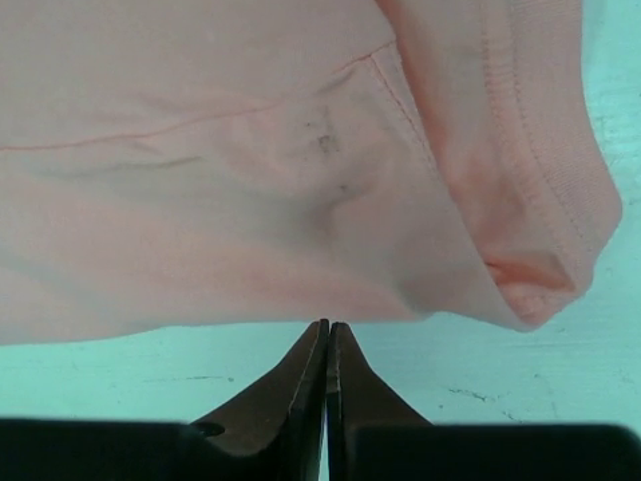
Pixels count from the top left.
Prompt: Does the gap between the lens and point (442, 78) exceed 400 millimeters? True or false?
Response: False.

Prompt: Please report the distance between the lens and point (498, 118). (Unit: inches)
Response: ~6.3 inches.

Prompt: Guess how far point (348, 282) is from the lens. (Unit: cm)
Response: ~19.0 centimeters.

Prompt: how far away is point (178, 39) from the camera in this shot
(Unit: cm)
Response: ~17.0 centimeters.

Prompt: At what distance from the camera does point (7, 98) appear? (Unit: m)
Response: ~0.188 meters.

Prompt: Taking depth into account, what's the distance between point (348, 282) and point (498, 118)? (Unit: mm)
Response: ~75 millimeters.

